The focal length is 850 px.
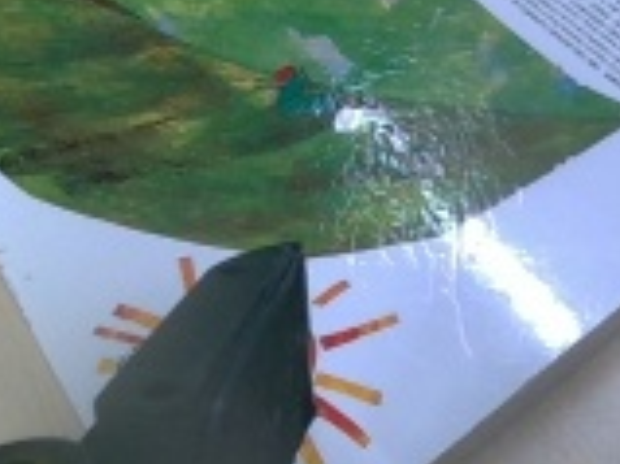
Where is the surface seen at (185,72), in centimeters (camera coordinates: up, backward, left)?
(3.1, -17.1, 2.3)

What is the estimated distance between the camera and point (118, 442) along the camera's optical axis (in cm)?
6.8

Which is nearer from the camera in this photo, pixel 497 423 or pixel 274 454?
pixel 274 454

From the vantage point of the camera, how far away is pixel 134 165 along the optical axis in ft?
0.531

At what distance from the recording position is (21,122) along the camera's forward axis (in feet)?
0.576

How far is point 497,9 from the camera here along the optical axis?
0.157 meters

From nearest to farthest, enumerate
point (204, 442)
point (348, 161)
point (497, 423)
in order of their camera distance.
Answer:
1. point (204, 442)
2. point (497, 423)
3. point (348, 161)

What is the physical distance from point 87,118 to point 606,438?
11.2cm

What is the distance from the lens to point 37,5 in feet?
0.634

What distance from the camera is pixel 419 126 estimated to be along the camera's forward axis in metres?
0.147

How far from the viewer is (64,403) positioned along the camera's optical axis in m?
0.154

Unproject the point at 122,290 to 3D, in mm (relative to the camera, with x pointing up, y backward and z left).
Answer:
(-10, -148, 30)

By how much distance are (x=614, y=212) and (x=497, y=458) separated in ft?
0.139

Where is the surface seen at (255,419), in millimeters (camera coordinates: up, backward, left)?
(-17, -80, 5)

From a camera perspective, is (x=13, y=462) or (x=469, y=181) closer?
(x=13, y=462)

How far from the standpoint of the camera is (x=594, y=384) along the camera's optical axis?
125 millimetres

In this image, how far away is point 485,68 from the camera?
15.0 centimetres

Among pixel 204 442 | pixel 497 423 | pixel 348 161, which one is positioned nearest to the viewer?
pixel 204 442

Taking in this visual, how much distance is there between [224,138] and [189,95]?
14 millimetres

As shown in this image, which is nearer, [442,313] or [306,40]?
[442,313]

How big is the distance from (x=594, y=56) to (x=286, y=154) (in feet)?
0.188

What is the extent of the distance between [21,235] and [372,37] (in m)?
0.072
